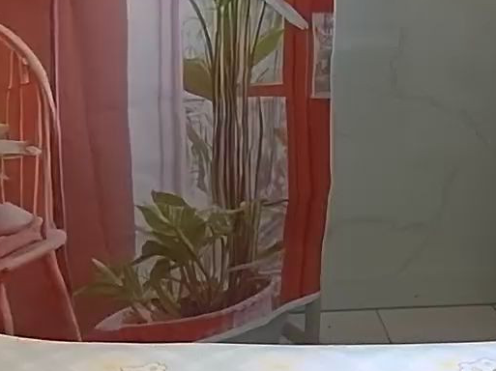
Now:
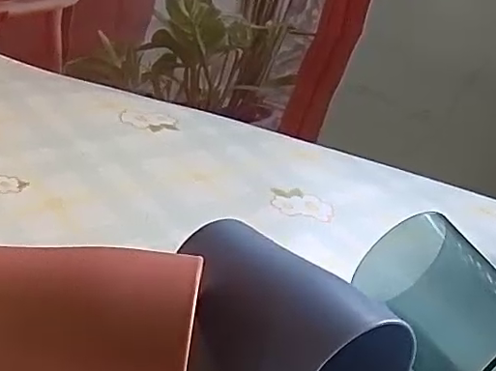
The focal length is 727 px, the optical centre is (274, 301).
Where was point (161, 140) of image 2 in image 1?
out of view
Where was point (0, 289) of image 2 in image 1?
out of view
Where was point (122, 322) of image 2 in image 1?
out of view
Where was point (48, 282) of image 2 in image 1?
out of view
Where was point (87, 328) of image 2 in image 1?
out of view
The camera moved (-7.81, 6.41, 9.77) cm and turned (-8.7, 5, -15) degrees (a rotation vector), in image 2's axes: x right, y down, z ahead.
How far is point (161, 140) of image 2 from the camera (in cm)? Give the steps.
Same point in image 1: out of view, so can't triangulate
Estimated depth ≈ 50.4 cm
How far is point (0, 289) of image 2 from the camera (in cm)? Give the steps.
Same point in image 1: out of view, so can't triangulate
Estimated depth ≈ 25.8 cm
